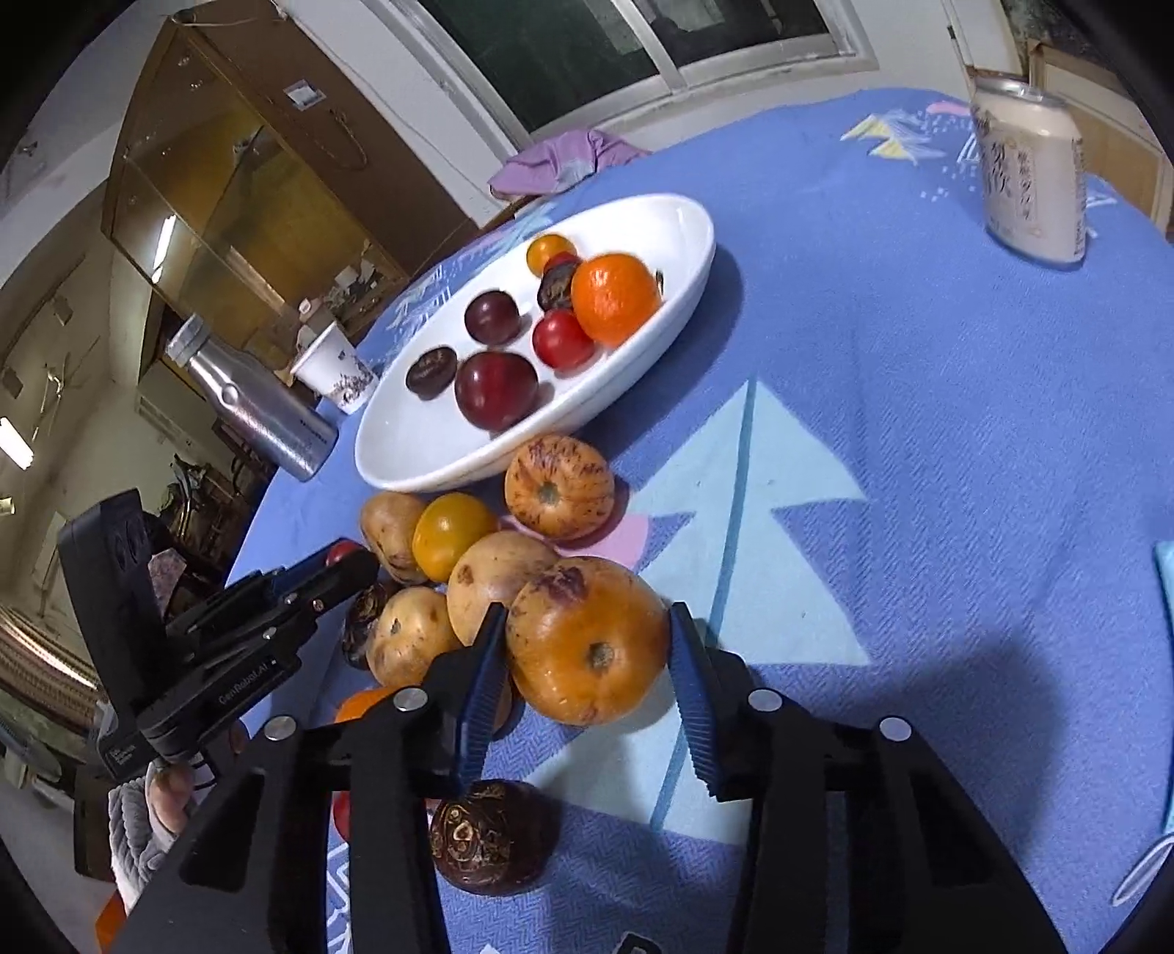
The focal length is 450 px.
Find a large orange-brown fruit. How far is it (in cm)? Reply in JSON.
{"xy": [588, 627], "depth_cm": 10.2}
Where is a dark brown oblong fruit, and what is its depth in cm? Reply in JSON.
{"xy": [434, 369], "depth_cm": 29.2}
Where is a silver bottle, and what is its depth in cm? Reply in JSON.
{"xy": [242, 389], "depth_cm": 33.1}
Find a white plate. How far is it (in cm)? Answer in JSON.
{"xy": [409, 445], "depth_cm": 27.4}
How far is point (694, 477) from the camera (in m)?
0.161
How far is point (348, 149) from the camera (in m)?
0.854
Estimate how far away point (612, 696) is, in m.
0.102
